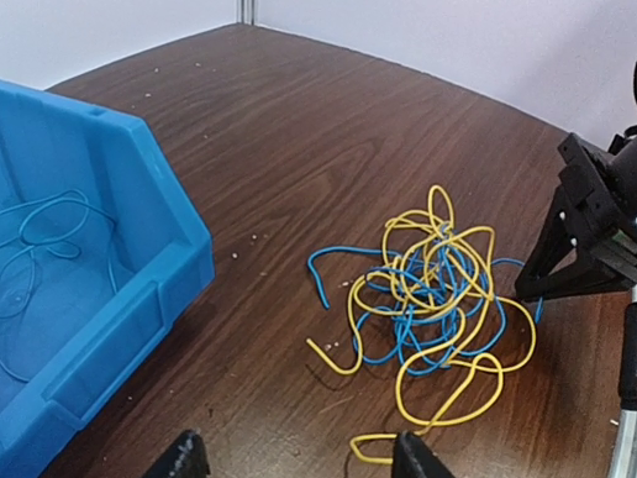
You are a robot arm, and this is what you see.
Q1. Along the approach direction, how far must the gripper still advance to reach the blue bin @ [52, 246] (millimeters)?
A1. Around 177 mm

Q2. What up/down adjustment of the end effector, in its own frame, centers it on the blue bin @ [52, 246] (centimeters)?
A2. 3.0 cm down

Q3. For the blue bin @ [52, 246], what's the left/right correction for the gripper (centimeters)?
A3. 17.9 cm left

